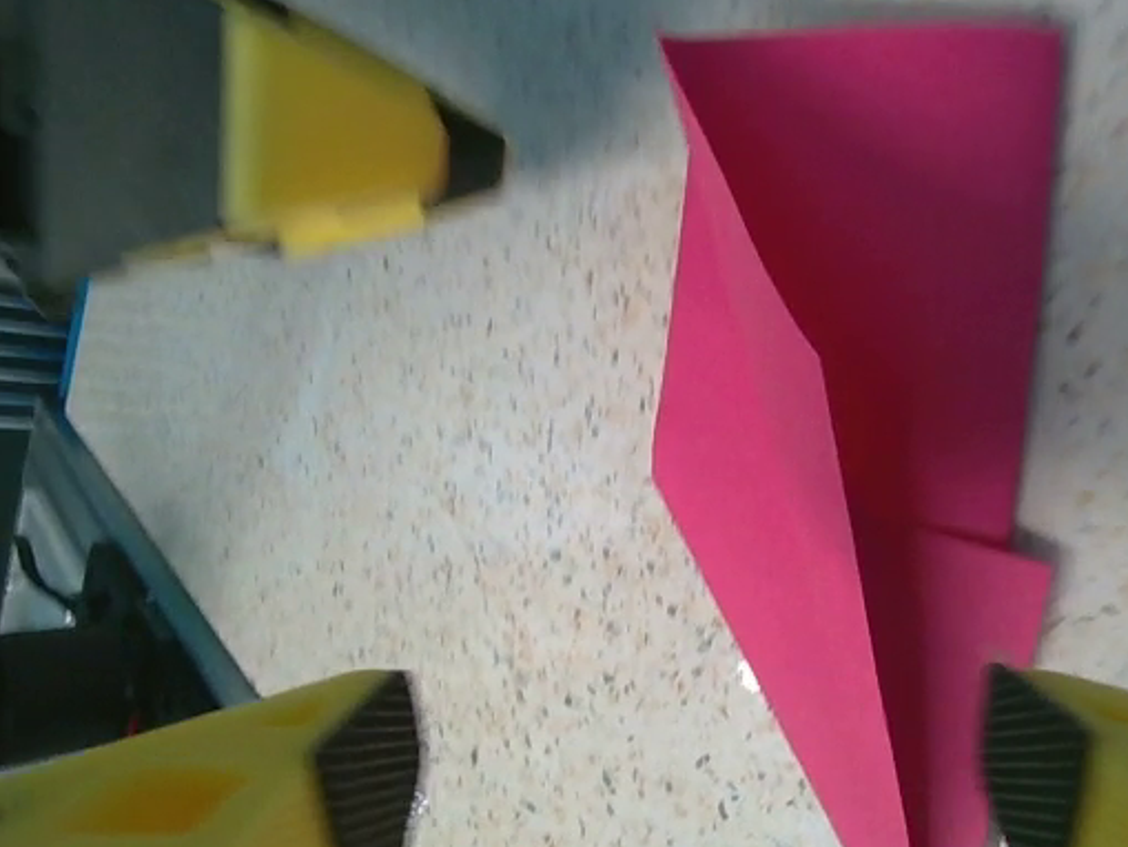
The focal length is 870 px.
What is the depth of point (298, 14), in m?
0.21
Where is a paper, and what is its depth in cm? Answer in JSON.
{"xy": [867, 205], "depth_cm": 17.7}
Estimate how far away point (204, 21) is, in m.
0.14
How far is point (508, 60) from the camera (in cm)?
28.1
